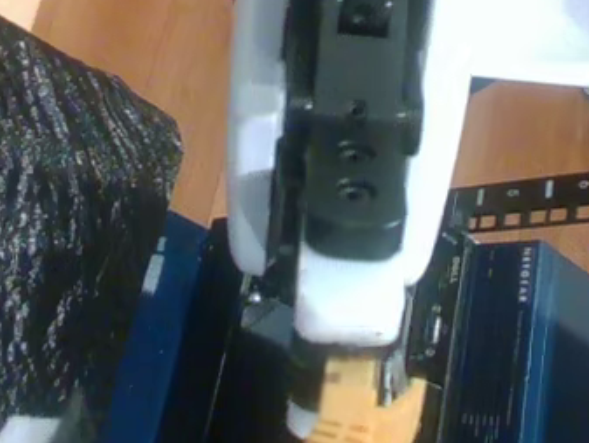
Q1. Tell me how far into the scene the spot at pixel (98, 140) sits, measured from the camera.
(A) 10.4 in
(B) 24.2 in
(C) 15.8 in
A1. (B) 24.2 in

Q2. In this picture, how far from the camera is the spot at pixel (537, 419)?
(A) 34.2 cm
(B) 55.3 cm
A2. (B) 55.3 cm

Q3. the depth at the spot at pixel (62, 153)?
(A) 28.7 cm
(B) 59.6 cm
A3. (B) 59.6 cm

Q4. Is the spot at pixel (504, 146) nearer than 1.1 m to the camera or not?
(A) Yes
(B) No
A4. (B) No

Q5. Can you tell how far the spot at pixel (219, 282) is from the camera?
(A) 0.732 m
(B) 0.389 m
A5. (A) 0.732 m

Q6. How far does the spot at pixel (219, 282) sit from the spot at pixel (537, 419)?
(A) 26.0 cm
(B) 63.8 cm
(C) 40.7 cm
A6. (A) 26.0 cm

